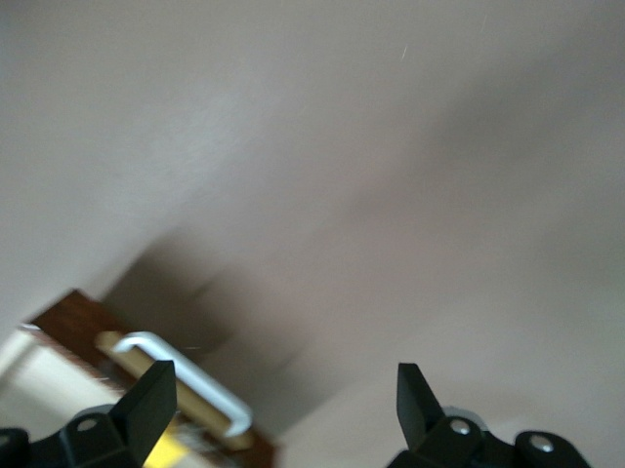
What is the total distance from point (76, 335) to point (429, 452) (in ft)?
1.273

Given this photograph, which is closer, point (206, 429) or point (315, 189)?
point (206, 429)

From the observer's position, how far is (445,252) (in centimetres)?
50.1

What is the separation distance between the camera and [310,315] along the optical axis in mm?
540

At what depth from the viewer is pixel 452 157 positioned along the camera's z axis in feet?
1.506

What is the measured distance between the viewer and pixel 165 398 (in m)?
0.141

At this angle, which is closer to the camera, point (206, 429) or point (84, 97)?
point (206, 429)

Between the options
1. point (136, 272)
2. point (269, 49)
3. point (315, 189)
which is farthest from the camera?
point (136, 272)

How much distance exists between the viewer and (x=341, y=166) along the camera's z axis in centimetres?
46.7

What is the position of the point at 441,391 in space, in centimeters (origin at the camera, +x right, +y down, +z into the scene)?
(19.5, 24.0, 57.8)

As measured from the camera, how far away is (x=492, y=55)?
42.0cm

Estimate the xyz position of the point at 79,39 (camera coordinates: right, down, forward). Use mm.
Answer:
(-270, -225, 428)

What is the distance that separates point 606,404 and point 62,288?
83.2 centimetres

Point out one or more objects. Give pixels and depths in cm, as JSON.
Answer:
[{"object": "handle", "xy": [186, 376], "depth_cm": 40.3}, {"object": "block", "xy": [166, 450], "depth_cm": 42.5}]

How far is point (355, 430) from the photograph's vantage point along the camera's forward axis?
2.001ft

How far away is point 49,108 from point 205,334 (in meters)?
0.357

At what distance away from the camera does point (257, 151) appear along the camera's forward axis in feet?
1.524

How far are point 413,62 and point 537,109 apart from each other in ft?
0.514
